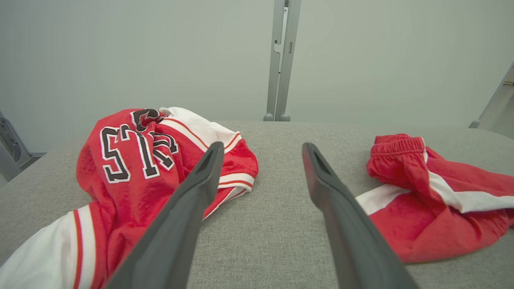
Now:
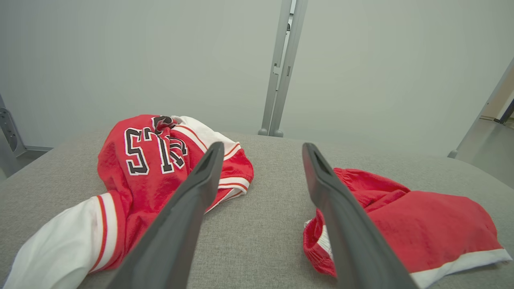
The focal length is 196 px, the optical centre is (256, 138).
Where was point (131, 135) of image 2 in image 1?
[108, 136]
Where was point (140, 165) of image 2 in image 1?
[119, 170]
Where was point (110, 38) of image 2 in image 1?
[95, 31]
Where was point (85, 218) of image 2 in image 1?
[55, 242]
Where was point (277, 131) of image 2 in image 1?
[283, 114]
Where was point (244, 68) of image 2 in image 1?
[241, 49]
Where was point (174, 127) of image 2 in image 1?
[162, 121]
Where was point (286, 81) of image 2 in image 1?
[289, 59]
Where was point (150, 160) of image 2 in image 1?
[130, 163]
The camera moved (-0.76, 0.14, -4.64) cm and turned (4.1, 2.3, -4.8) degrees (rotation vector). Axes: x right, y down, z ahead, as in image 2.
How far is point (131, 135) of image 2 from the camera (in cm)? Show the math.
Same point in image 1: (108, 136)
Lens distortion: small
Corrected for the turn = (108, 136) rotated by (-4.1, -2.3, 4.8) degrees = (95, 137)
Disparity in x = 95 − 131 = -36 px
Pixels from centre = 95 − 256 = -161 px
Depth = (focal length × move right − pixels from centre × move ahead) ÷ disparity = (196 × (-0.76) − (-161) × (-4.64)) ÷ (-36) = (-148.96 − 747.04) ÷ (-36) = -896 ÷ (-36) = 24.9 cm
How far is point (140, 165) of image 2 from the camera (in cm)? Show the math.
Same point in image 1: (119, 170)
Lens distortion: small
Corrected for the turn = (119, 170) rotated by (-4.1, -2.3, 4.8) degrees = (102, 173)
Disparity in x = 102 − 140 = -38 px
Pixels from centre = 102 − 256 = -154 px
Depth = (focal length × move right − pixels from centre × move ahead) ÷ disparity = (196 × (-0.76) − (-154) × (-4.64)) ÷ (-38) = (-148.96 − 714.56) ÷ (-38) = -863.52 ÷ (-38) = 22.7 cm
